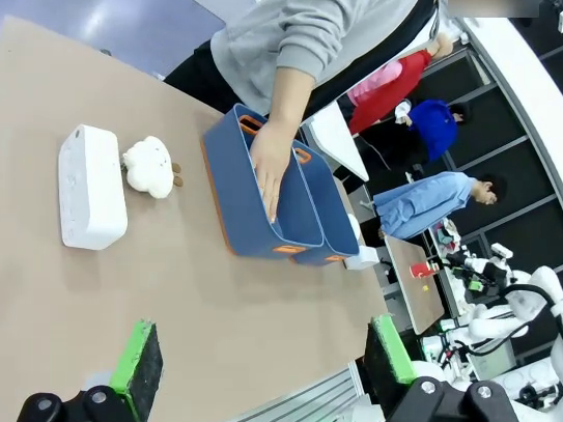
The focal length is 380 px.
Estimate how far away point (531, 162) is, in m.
3.980
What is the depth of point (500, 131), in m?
4.282
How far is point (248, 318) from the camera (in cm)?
59.9
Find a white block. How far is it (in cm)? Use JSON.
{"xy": [93, 212], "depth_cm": 34.9}
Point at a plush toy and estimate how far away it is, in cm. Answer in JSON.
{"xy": [146, 160], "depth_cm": 48.9}
